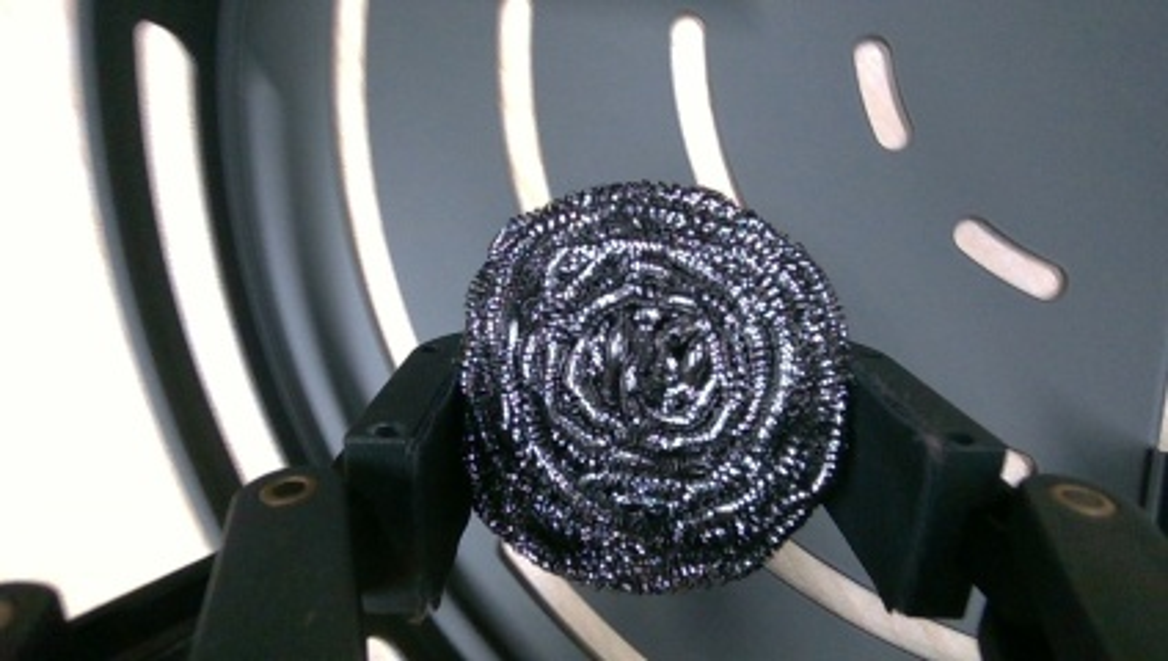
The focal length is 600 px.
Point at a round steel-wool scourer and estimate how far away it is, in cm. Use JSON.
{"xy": [654, 362], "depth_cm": 6.9}
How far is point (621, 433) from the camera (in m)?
0.07
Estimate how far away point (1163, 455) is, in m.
0.12
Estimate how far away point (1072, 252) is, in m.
0.12
